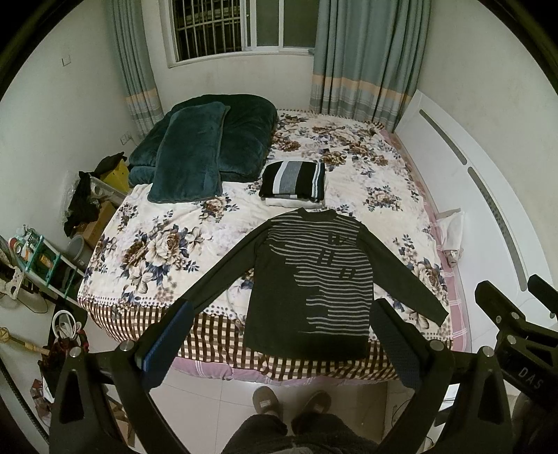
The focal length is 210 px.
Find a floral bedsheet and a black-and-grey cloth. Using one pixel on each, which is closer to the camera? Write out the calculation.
Floral bedsheet: at (153, 249), depth ≈ 79.8 cm
Black-and-grey cloth: at (299, 180), depth ≈ 89.9 cm
Depths: 79.8 < 89.9
Answer: floral bedsheet
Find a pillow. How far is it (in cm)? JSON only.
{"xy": [187, 169], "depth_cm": 94.8}
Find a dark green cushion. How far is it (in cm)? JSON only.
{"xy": [250, 118], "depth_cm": 109.6}
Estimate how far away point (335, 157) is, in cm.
114.4
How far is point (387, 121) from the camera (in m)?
1.521
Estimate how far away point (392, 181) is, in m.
1.064
